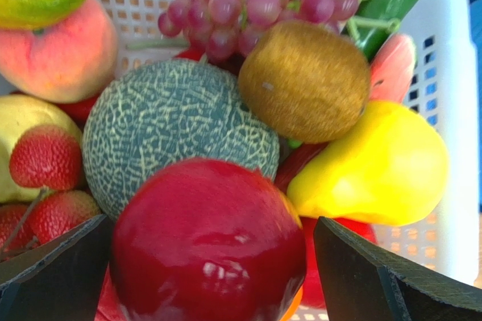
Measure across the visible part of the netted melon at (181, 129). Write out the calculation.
Real size ≈ 9.3 cm
Endpoints: (82, 154), (249, 112)
Apparent size = sqrt((249 - 82)^2 + (154 - 112)^2) = 172 px
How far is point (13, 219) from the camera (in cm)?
21.4
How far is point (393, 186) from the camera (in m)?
0.19
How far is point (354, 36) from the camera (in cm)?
21.8
